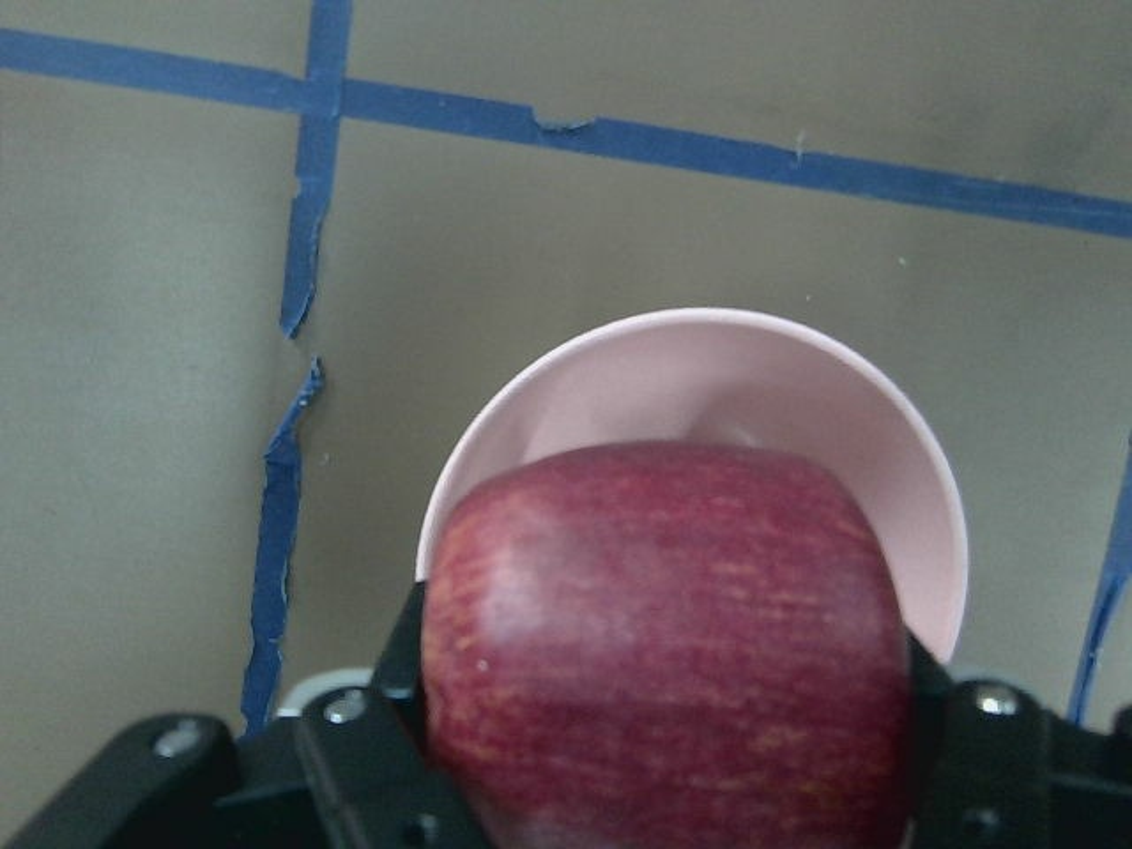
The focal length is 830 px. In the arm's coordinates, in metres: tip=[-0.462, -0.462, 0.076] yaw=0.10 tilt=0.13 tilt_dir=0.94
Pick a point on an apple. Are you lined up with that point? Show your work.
Apple: pixel (665, 644)
Where the gripper would land: (640, 622)
Error right in the image ≈ -0.002 m
Error up in the image ≈ 0.012 m (measured in the arm's xy plane; from this camera angle, the point appears below the landing spot)
Image right, in the arm's axes = (cos(yaw), sin(yaw)) = (cos(0.10), sin(0.10)) = (0.995, 0.100)
Image up, in the arm's axes = (-sin(yaw), cos(yaw)) = (-0.100, 0.995)
Move = error right × image right + error up × image up = -0.002 × (0.995, 0.100) + 0.012 × (-0.100, 0.995) = (-0.003, 0.012) m
Goal = tip + move = (-0.462, -0.462) + (-0.003, 0.012) = (-0.465, -0.450) m
Length of the move = √((-0.003)² + 0.012²) = 0.012 m
Lined up (within 0.02 m)? 0.012 < 0.02, so yes
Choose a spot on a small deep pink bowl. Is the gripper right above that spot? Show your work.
Small deep pink bowl: pixel (701, 372)
Where the gripper would land: (640, 622)
Error right in the image ≈ 0.025 m
Error up in the image ≈ 0.045 m
Image right, in the arm's axes = (cos(yaw), sin(yaw)) = (cos(0.10), sin(0.10)) = (0.995, 0.100)
Image up, in the arm's axes = (-sin(yaw), cos(yaw)) = (-0.100, 0.995)
Move = error right × image right + error up × image up = 0.025 × (0.995, 0.100) + 0.045 × (-0.100, 0.995) = (0.020, 0.047) m
Goal = tip + move = (-0.462, -0.462) + (0.020, 0.047) = (-0.442, -0.415) m
Length of the move = √(0.020² + 0.047²) = 0.051 m
Lined up (within 0.02 m)? 0.051 ≥ 0.02, so no
